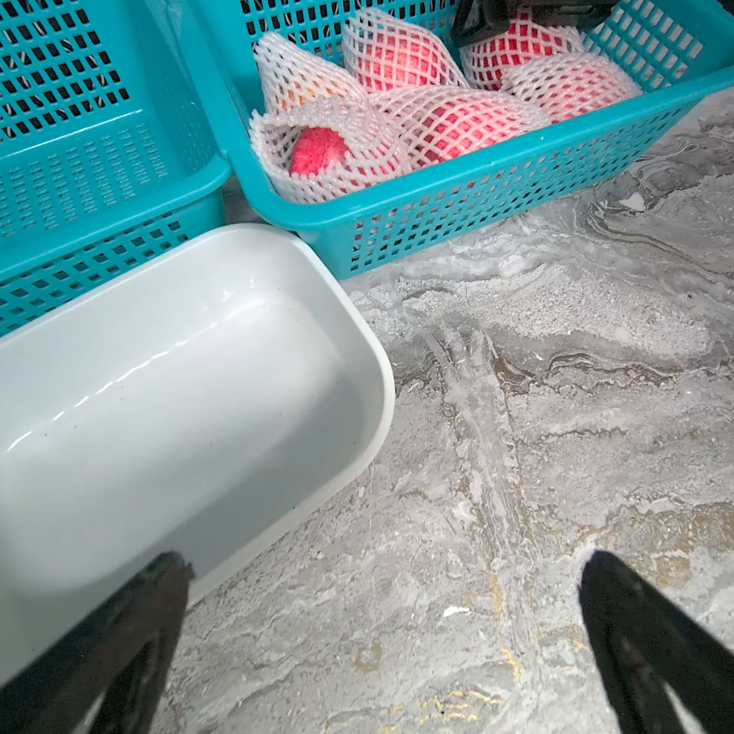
**Question:** What's the spacing between the jaw tips and the white tub near column 96, row 413?
[1] 25.0 cm
[2] 17.7 cm
**Answer:** 1

